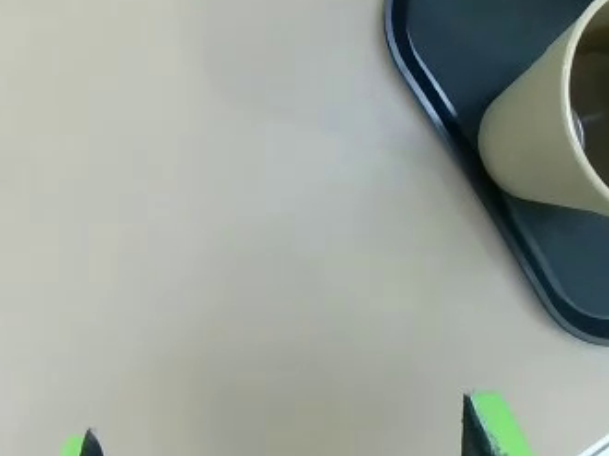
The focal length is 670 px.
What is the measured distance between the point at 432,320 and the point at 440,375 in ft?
0.11

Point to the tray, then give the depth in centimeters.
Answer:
(443, 54), 35.6 centimeters

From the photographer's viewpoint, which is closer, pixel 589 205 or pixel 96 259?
pixel 589 205

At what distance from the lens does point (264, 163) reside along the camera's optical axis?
363mm

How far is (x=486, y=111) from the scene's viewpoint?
0.36 meters

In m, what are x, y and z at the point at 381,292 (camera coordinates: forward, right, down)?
(0.367, 0.042, 0.036)

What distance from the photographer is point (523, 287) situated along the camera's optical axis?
14.42 inches

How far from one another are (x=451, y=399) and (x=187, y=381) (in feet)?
0.49

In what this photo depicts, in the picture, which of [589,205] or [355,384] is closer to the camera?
[589,205]

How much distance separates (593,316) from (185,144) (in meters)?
0.25

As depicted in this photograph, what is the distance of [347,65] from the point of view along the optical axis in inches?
14.15

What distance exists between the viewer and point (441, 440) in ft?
1.22

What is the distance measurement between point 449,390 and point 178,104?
0.729 feet

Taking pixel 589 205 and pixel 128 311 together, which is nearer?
pixel 589 205

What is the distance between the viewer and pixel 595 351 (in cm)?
36.9

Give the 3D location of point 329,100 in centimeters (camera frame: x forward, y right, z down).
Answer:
(36.1, 1.4, -6.9)

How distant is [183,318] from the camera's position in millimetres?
370

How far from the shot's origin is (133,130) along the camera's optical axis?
0.36m
